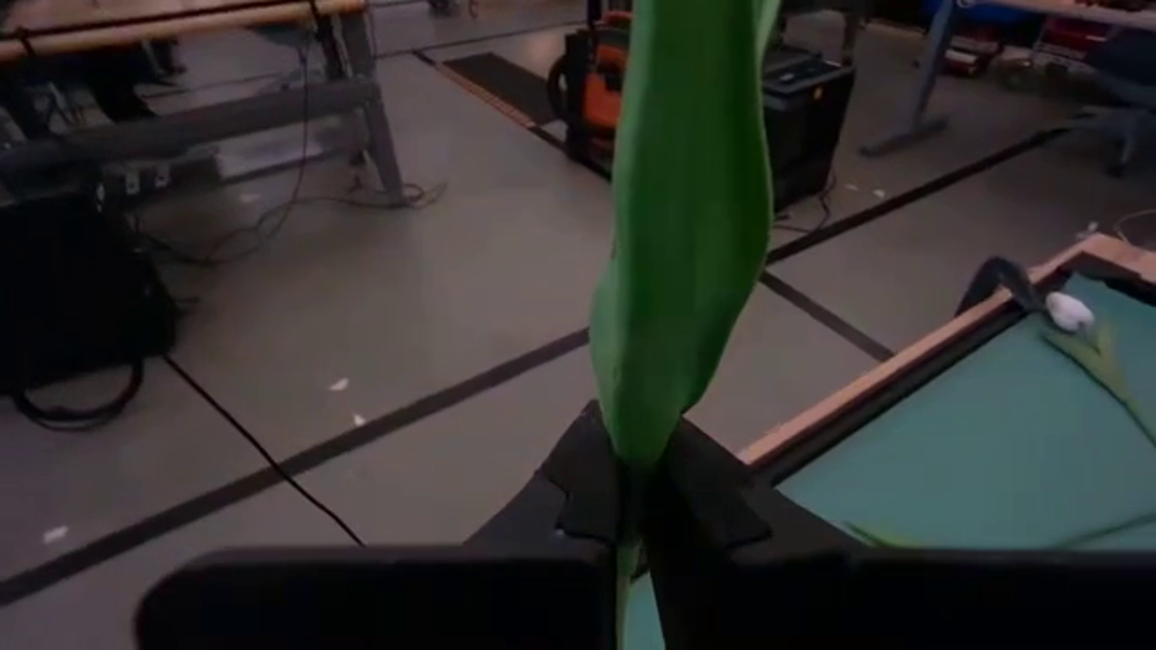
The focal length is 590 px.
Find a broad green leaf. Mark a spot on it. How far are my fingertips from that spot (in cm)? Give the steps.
Where the fingertips would meet: pixel (636, 432), depth ≈ 11.0 cm
Broad green leaf: pixel (692, 172), depth ≈ 7.4 cm
Forward = object depth - fingertip depth = 7.4 - 11.0 = -3.6 cm
Right of the fingertips ≈ 0.4 cm
Down from the fingertips ≈ -3.9 cm
Straight-line distance = sqrt(forward^2 + right^2 + down^2) = sqrt((-3.6)^2 + 0.4^2 + (-3.9)^2) = 5.3 cm
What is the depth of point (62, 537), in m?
1.421
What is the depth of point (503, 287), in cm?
222.6
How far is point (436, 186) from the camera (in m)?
2.849
